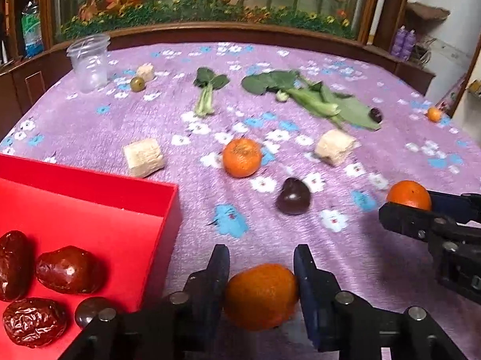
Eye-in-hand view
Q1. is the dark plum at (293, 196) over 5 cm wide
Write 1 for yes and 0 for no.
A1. 0

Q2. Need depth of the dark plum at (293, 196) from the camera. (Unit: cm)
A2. approximately 17.1 cm

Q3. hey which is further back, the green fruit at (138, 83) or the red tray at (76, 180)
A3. the green fruit

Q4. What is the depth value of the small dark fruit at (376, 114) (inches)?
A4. approximately 12.8 in

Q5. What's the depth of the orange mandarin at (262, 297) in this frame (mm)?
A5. approximately 92 mm

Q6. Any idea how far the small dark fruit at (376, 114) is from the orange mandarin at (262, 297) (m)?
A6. approximately 0.328 m

